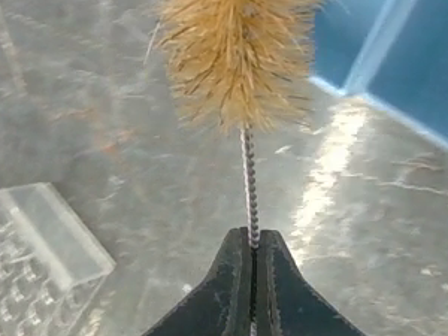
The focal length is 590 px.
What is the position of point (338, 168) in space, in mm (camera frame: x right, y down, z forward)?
(53, 0, 268)

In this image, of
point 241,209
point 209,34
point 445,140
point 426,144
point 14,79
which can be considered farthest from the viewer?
point 14,79

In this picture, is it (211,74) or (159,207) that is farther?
(159,207)

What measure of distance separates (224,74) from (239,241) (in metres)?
0.045

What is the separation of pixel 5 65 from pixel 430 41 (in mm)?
284

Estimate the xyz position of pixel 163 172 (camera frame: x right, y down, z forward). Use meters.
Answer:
(-0.033, 0.002, 0.326)

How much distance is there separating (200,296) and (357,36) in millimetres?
183

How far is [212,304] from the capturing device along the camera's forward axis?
0.094 metres

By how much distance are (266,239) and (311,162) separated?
5.91 inches

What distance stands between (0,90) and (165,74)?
138mm

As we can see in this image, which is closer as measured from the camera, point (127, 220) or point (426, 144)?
point (426, 144)

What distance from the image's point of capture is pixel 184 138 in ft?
1.034

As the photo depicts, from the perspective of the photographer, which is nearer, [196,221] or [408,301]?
[408,301]

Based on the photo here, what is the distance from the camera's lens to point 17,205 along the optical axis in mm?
348

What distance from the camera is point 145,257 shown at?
0.339m

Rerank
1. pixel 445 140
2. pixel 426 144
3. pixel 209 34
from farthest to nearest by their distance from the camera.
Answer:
pixel 426 144 → pixel 445 140 → pixel 209 34

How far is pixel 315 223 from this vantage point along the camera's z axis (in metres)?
0.277

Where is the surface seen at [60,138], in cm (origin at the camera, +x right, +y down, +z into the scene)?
(-10.0, -1.8, 36.7)

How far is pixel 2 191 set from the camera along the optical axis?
351 millimetres

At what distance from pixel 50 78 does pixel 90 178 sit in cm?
6.8

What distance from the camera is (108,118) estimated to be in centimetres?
34.4

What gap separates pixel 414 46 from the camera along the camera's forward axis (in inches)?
7.79

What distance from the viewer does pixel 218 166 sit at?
1.000 ft
